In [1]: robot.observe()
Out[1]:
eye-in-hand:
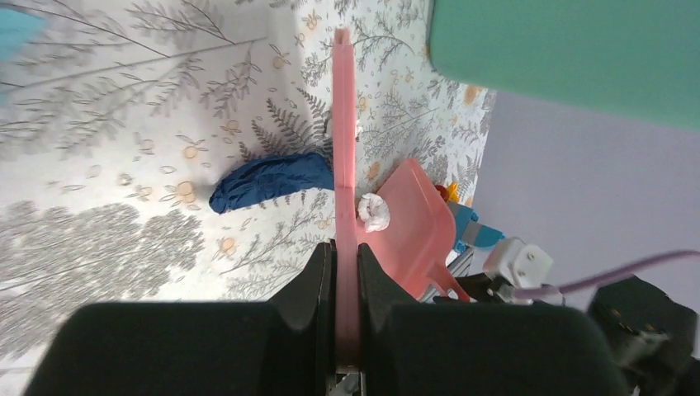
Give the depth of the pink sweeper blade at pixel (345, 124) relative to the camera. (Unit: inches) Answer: Looks like 6.2 inches.
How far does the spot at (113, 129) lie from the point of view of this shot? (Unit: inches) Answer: Somewhere near 7.4 inches.
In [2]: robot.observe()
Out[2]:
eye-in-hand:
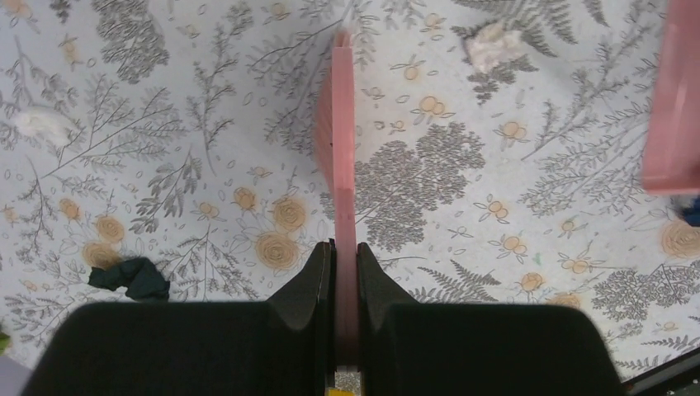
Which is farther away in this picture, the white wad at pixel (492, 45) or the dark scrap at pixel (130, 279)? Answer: The dark scrap.
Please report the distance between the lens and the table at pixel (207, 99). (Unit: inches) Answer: 10.4 inches.
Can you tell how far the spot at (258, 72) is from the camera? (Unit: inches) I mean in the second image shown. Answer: Estimated at 9.8 inches.
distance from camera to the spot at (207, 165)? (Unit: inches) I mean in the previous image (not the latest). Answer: Roughly 9.3 inches from the viewpoint.
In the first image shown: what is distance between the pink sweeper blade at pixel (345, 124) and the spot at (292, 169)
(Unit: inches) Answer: Best guess: 5.3 inches.
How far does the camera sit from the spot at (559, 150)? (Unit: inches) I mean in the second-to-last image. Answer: Roughly 25.1 inches from the viewpoint.
